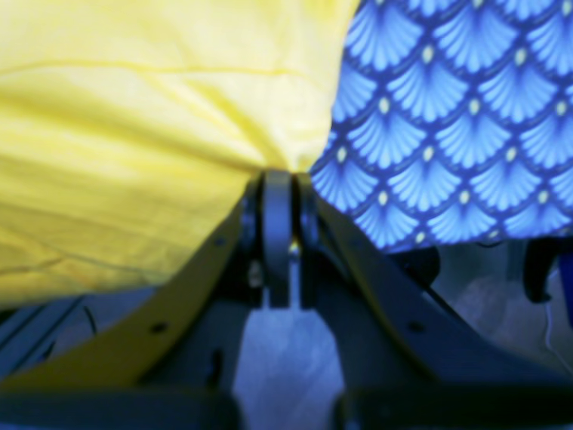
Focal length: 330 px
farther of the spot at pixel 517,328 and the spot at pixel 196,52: the spot at pixel 517,328
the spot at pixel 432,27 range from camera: 13 cm
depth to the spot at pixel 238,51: 11 cm
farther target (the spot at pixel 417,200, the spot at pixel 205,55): the spot at pixel 417,200
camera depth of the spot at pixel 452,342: 5 cm
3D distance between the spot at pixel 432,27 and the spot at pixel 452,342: 12 cm
